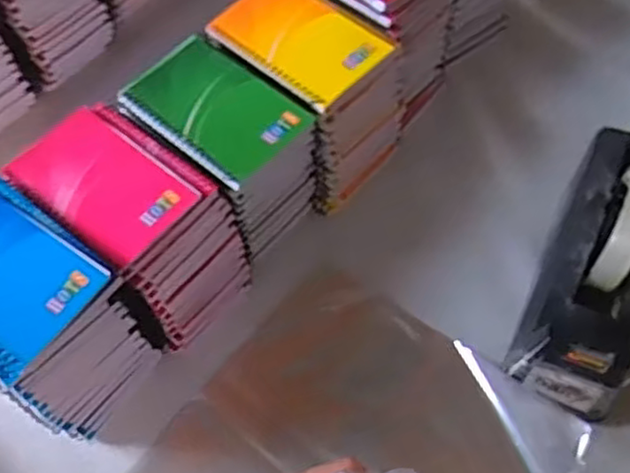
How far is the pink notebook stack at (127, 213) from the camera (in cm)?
54.2
